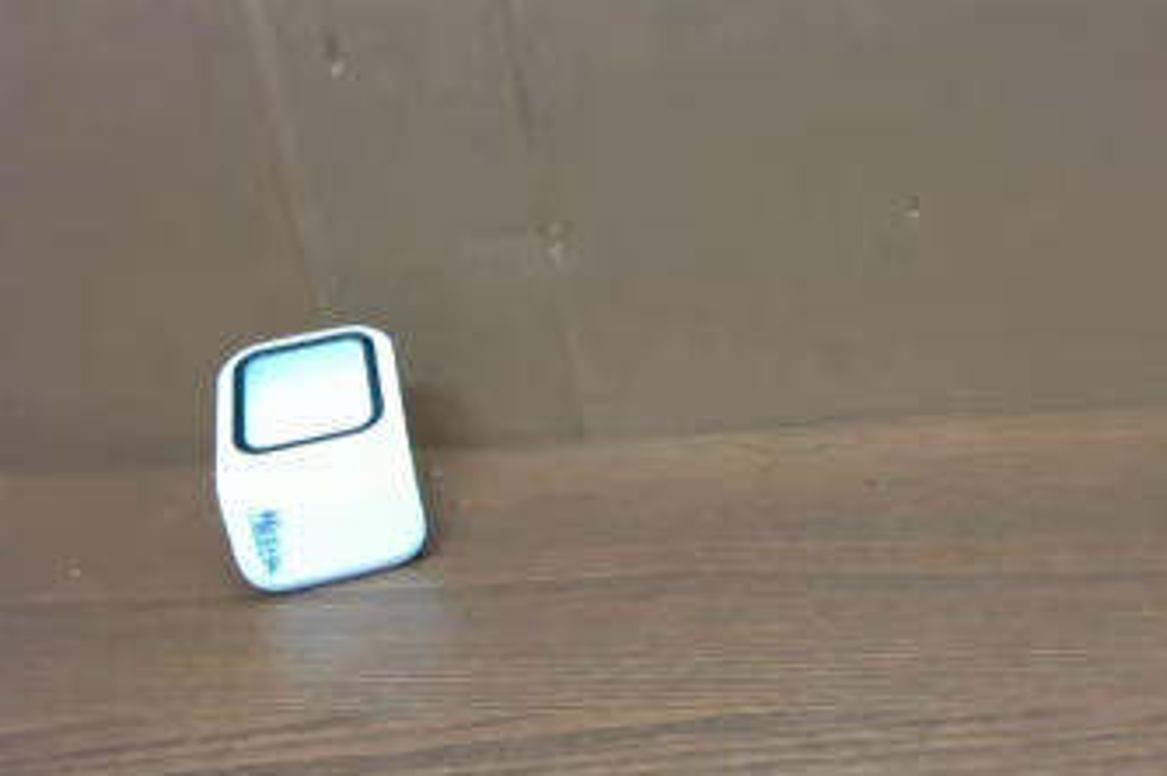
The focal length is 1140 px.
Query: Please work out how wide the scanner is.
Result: About 0.090 m.
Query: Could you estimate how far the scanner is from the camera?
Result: Close to 0.527 m.
